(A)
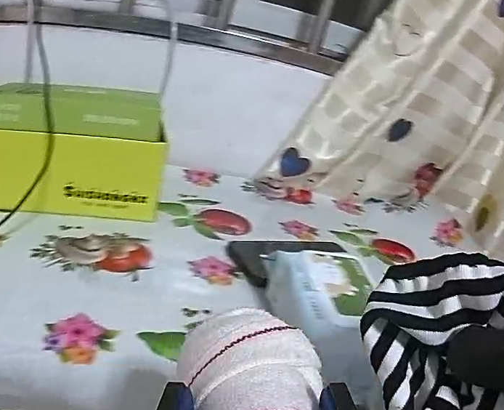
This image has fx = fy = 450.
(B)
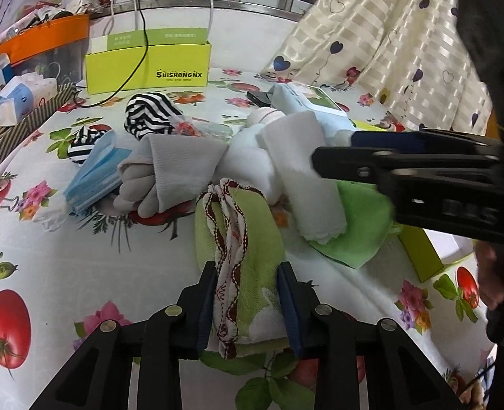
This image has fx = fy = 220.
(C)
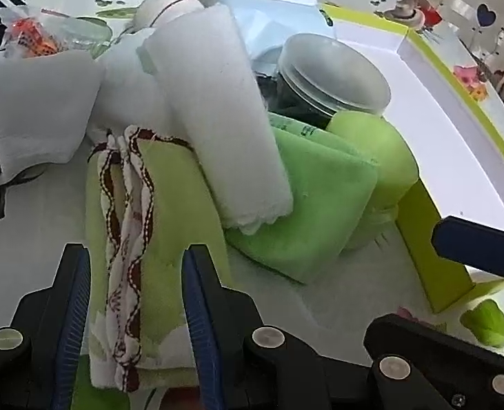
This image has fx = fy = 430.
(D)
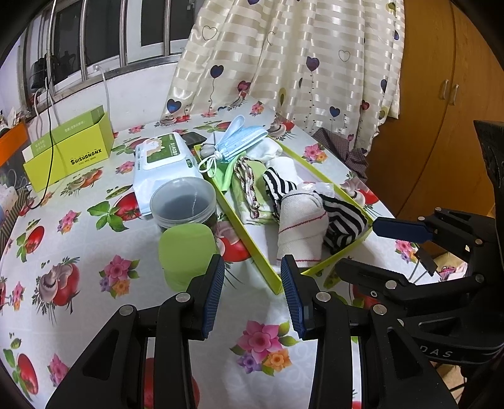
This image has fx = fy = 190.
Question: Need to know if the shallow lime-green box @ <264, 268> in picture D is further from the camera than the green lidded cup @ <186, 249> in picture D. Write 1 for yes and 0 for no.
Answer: 1

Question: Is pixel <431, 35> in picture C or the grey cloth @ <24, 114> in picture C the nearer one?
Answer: The grey cloth @ <24, 114> in picture C.

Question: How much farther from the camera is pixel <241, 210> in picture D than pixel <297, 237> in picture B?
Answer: 1.9 inches.

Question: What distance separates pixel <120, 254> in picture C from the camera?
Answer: About 5.7 inches.

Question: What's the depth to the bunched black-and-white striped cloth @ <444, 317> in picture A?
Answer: About 5.1 inches.

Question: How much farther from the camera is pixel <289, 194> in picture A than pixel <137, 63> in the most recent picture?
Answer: 12.8 inches.

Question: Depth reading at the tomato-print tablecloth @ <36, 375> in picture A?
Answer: About 10.4 inches.

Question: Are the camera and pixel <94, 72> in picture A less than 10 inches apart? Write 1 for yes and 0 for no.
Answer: 0

